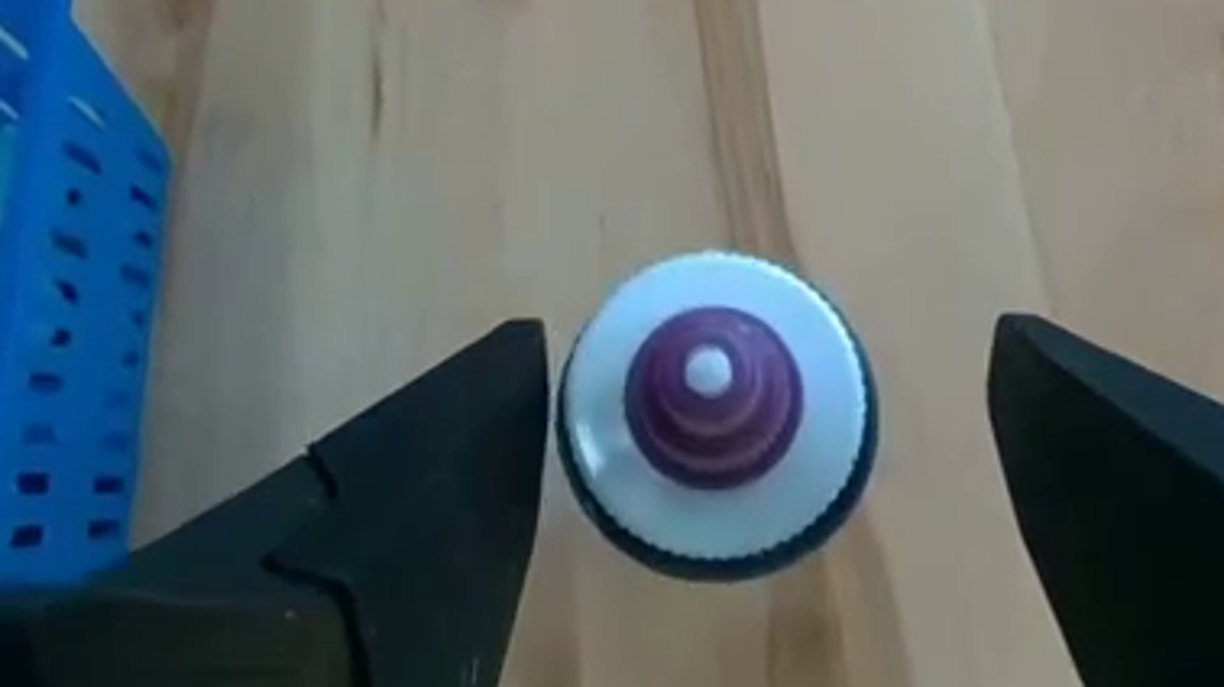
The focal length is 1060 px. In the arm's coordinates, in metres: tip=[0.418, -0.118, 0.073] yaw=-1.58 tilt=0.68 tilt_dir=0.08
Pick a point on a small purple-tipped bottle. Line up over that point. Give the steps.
Small purple-tipped bottle: at (717, 409)
Spot straight below the gripper: (796, 379)
Offset right in the picture ~ -0.007 m
Offset up in the picture ~ -0.005 m
Picture right, in the arm's axes = (cos(yaw), sin(yaw)) = (cos(-1.58), sin(-1.58)) = (-0.009, -1.000)
Picture up, in the arm's axes = (-sin(yaw), cos(yaw)) = (1.000, -0.009)
Move = offset right * picture right + offset up * picture up = -0.007 * (-0.009, -1.000) + (-0.005) * (1.000, -0.009) = (-0.005, 0.007) m
Target = tip + move = (0.418, -0.118) + (-0.005, 0.007) = (0.413, -0.111) m
Length of the move = sqrt((-0.005)**2 + 0.007**2) = 0.009 m
Already lined up (within 0.02 m)? 0.009 < 0.02, so yes
